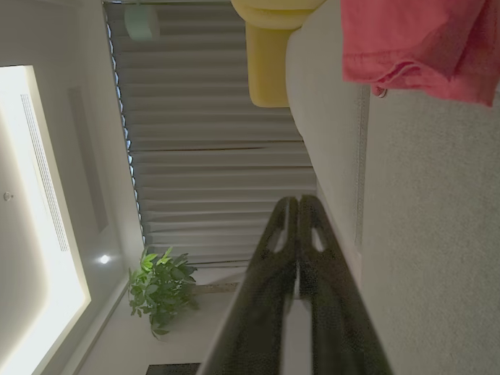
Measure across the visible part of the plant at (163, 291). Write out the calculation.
Actual span ~ 75.2 cm
Opposite edges: (162, 256), (165, 333)
Span in the image = sqrt((165 - 162)**2 + (333 - 256)**2) = 77 px
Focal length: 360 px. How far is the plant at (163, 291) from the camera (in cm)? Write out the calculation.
Depth = focal length * actual span / span in the image = 360 * 75.2 / 77 = 351.6 cm
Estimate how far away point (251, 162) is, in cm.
405.4
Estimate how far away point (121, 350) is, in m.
3.207
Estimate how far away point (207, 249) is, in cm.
441.0
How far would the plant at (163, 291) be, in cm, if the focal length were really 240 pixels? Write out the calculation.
Depth = focal length * actual span / span in the image = 240 * 75.2 / 77 = 234.4 cm
